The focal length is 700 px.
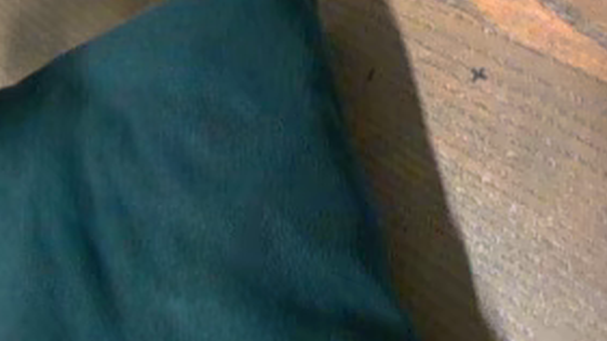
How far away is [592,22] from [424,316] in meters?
0.114

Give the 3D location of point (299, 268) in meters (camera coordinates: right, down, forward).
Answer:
(-0.002, 0.029, 0.208)

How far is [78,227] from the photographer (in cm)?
22.8

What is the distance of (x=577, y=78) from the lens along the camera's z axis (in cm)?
24.6

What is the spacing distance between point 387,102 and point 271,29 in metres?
0.061

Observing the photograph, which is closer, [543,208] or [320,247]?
[320,247]

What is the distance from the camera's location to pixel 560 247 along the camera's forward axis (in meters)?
0.239

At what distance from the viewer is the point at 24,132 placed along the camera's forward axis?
0.239 m

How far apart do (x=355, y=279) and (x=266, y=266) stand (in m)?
0.026

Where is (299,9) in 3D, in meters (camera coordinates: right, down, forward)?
(-0.002, -0.052, 0.229)

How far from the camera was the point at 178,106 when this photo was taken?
8.80 inches

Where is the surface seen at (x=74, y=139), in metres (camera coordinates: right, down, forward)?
(-0.079, -0.011, 0.234)

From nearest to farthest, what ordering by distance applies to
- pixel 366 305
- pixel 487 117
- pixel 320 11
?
1. pixel 366 305
2. pixel 487 117
3. pixel 320 11

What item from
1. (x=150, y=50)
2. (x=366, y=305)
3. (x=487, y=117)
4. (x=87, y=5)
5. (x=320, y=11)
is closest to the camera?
(x=366, y=305)

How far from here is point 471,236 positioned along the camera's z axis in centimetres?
24.7

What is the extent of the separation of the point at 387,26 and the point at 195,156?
9.6cm

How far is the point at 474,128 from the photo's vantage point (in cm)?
25.3

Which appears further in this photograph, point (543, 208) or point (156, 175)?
point (543, 208)

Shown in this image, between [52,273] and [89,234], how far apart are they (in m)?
0.018

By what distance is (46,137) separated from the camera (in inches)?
9.33

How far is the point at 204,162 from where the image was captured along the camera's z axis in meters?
0.218

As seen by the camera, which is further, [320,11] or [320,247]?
[320,11]
